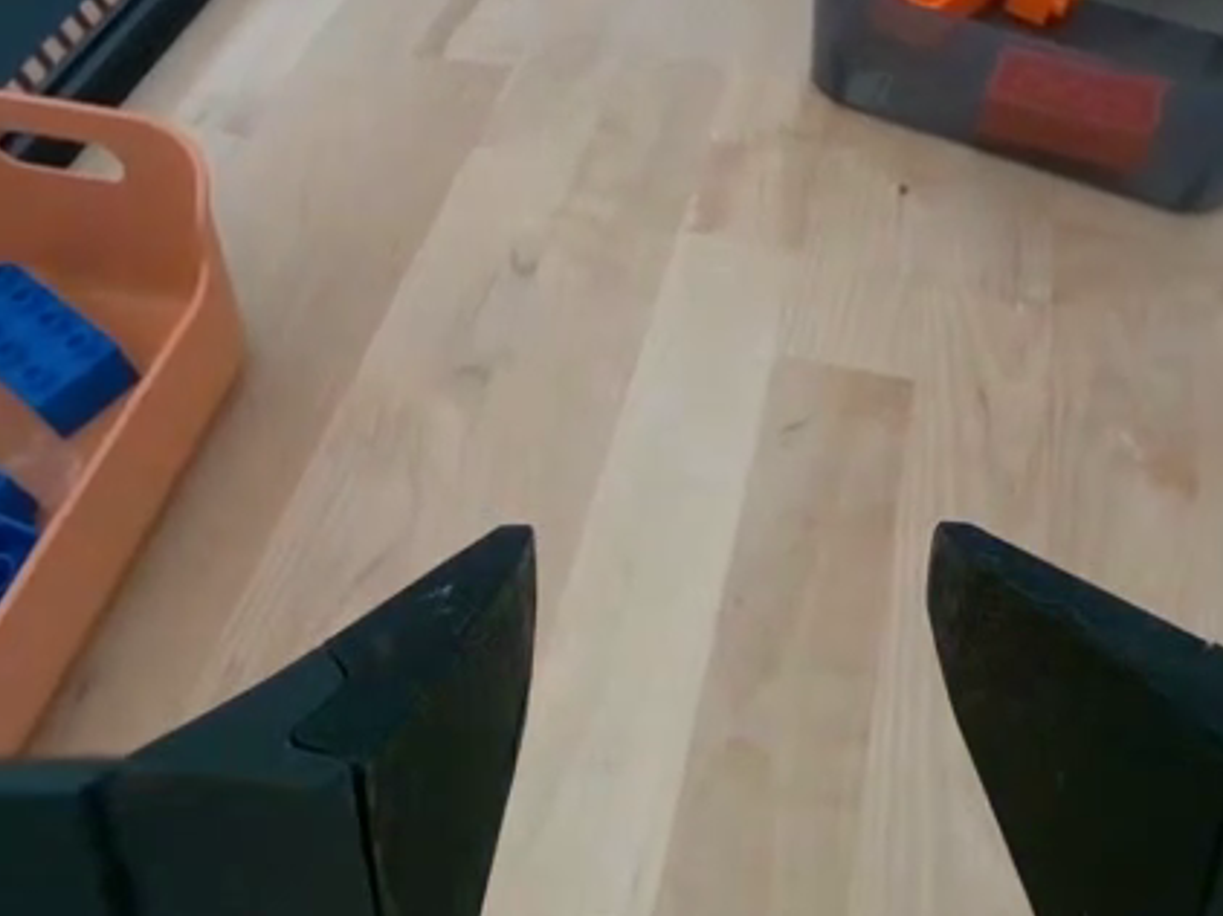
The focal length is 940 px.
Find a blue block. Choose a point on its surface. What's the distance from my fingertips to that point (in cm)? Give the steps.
Where the fingertips would meet: at (732, 586), depth ≈ 11.0 cm
Blue block: at (15, 326), depth ≈ 30.9 cm
Forward = object depth − fingertip depth = 30.9 − 11.0 = 19.9 cm
Right of the fingertips ≈ -22.0 cm
Down from the fingertips ≈ -5.1 cm
Distance = √(forward² + right² + down²) = √(19.9² + (-22.0)² + (-5.1)²) = 30.1 cm
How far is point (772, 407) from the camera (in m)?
0.317
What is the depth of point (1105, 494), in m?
0.298
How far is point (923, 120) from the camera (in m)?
0.383
